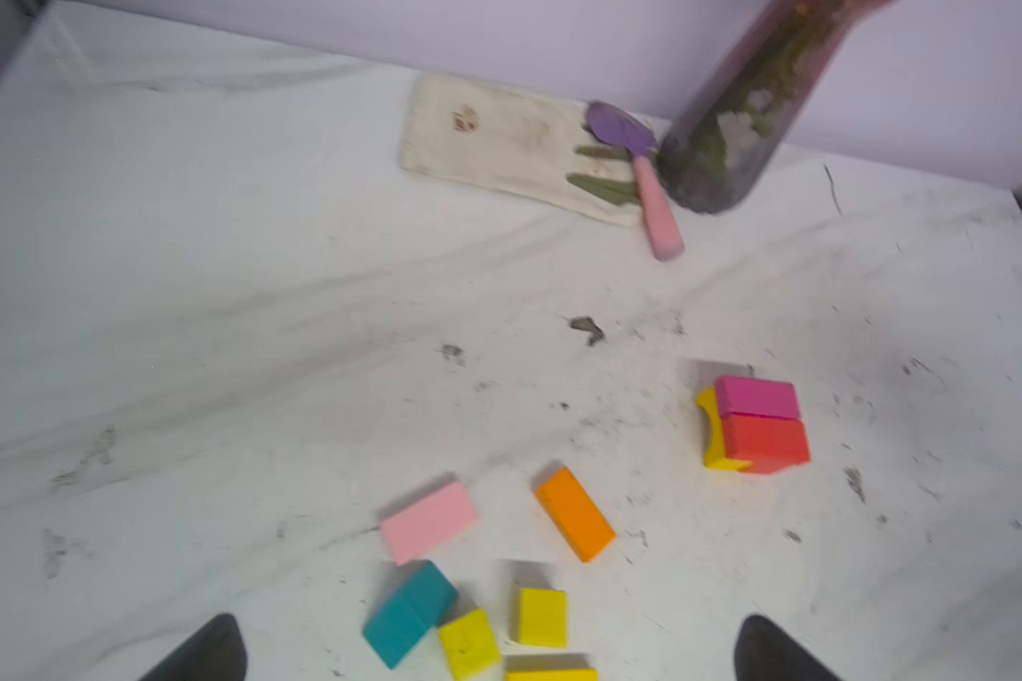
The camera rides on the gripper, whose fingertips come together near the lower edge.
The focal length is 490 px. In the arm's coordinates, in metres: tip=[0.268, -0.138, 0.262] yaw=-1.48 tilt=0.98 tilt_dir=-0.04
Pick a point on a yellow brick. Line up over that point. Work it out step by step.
Yellow brick: pixel (466, 637)
Going straight down, the gripper lands at: (419, 654)
Gap right in the picture ≈ 0.025 m
Gap up in the picture ≈ 0.008 m
Picture right, in the arm's axes = (cos(yaw), sin(yaw)) = (cos(-1.48), sin(-1.48)) = (0.091, -0.996)
Picture up, in the arm's axes = (-sin(yaw), cos(yaw)) = (0.996, 0.091)
Move = gap right × picture right + gap up × picture up = 0.025 × (0.091, -0.996) + 0.008 × (0.996, 0.091) = (0.010, -0.024) m
Goal = tip + move = (0.268, -0.138) + (0.010, -0.024) = (0.278, -0.162) m
Distance to move = √(0.010² + (-0.024)²) = 0.026 m
Lined up to begin with (within 0.02 m)? 0.026 ≥ 0.02, so no
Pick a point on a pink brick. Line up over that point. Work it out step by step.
Pink brick: pixel (443, 514)
Going straight down, the gripper lands at: (419, 654)
Gap right in the picture ≈ 0.009 m
Gap up in the picture ≈ 0.077 m
Picture right, in the arm's axes = (cos(yaw), sin(yaw)) = (cos(-1.48), sin(-1.48)) = (0.091, -0.996)
Picture up, in the arm's axes = (-sin(yaw), cos(yaw)) = (0.996, 0.091)
Move = gap right × picture right + gap up × picture up = 0.009 × (0.091, -0.996) + 0.077 × (0.996, 0.091) = (0.078, -0.002) m
Goal = tip + move = (0.268, -0.138) + (0.078, -0.002) = (0.346, -0.140) m
Distance to move = √(0.078² + (-0.002)²) = 0.078 m
Lined up to begin with (within 0.02 m)? 0.078 ≥ 0.02, so no
